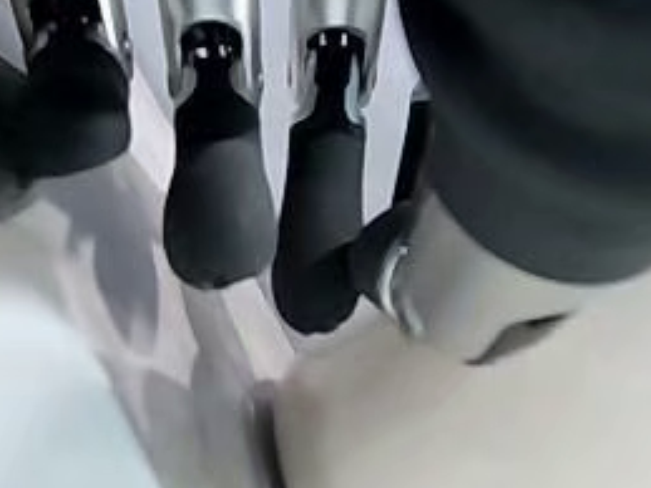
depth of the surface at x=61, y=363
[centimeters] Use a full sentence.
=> The depth of the surface at x=61, y=363 is 10.7 cm.
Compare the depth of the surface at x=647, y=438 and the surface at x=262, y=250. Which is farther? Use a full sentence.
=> Comparing how far the surface at x=647, y=438 and the surface at x=262, y=250 are from the camera, the farther is the surface at x=647, y=438.
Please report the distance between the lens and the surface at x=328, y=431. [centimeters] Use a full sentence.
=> The surface at x=328, y=431 is at a depth of 17.4 cm.
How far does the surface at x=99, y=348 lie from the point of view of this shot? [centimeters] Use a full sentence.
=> The image puts the surface at x=99, y=348 at a depth of 12.2 cm.
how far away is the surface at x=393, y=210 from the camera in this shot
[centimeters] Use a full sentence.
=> Seen from the camera, the surface at x=393, y=210 lies at a depth of 11.1 cm.
